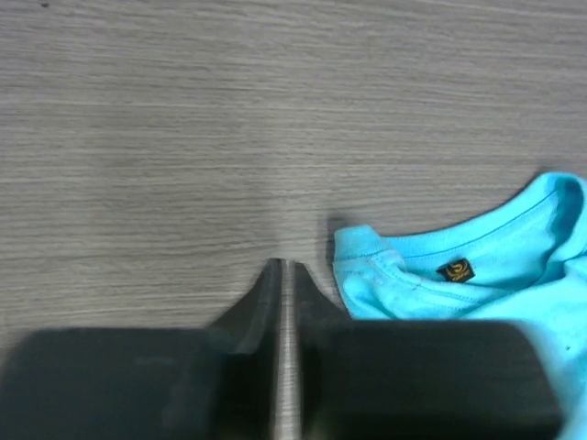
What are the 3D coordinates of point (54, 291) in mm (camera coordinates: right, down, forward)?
(-112, 33, 167)

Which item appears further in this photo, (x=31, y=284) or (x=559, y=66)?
(x=559, y=66)

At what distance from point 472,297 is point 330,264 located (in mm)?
86

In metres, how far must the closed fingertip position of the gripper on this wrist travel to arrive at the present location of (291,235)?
0.044

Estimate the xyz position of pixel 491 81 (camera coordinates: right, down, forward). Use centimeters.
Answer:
(11.8, -8.5, 21.4)

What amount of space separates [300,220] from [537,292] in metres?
0.148

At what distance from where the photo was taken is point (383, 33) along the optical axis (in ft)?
0.648

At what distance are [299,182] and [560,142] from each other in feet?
0.574

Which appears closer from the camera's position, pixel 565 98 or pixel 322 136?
pixel 322 136

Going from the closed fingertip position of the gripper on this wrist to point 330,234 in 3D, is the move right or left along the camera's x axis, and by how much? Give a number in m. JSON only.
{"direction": "right", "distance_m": 0.023}

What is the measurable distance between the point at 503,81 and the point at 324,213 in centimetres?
13.9

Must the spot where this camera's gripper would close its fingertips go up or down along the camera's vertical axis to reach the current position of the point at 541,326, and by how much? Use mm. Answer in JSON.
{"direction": "down", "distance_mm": 45}

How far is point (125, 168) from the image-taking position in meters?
0.172

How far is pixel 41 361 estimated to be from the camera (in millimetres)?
31

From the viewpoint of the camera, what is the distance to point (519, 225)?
219 millimetres

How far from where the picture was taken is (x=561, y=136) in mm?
228

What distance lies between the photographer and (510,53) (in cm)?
21.6

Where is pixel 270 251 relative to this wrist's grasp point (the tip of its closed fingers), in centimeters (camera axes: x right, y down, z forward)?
(-0.9, -0.3, 4.0)

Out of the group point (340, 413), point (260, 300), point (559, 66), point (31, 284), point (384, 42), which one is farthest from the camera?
point (559, 66)

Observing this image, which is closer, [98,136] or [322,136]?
[98,136]

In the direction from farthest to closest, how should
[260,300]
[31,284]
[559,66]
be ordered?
[559,66] → [31,284] → [260,300]

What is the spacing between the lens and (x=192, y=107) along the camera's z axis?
177 millimetres

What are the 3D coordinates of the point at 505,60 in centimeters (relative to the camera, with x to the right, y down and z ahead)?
(12.8, -9.8, 21.6)

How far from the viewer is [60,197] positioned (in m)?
0.166

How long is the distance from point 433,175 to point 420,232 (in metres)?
0.034

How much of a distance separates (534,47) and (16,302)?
317mm

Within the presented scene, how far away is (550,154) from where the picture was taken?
8.95 inches
